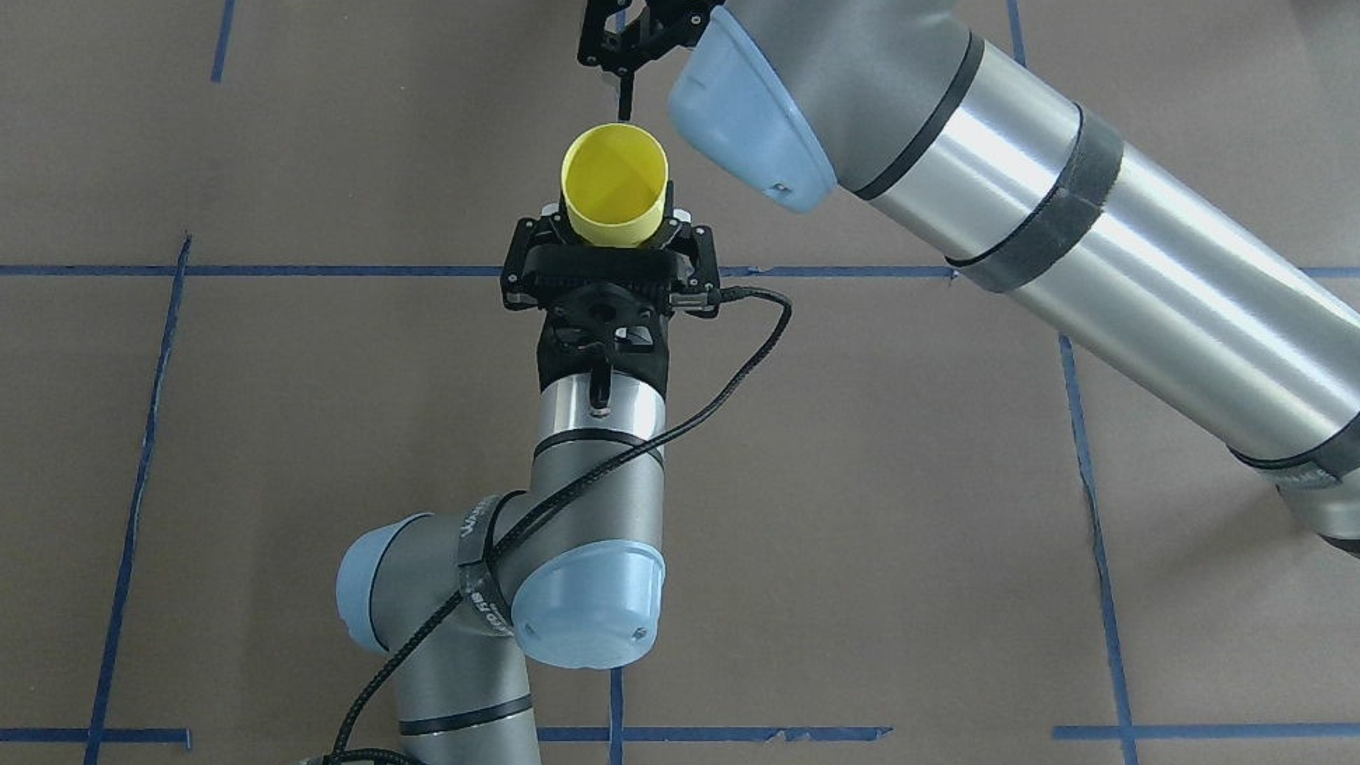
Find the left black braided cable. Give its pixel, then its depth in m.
(355, 692), 0.764 m
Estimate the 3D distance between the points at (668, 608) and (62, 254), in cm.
63.9
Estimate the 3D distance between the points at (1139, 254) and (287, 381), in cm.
69.6
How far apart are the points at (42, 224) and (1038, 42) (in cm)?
97.9
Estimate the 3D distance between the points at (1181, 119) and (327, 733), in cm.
96.1
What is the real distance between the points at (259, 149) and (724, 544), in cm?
57.9
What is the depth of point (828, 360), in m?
0.87
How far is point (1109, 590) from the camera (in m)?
0.80
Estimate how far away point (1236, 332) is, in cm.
38.5
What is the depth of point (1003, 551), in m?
0.81
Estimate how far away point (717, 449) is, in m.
0.84
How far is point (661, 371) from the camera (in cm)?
56.6
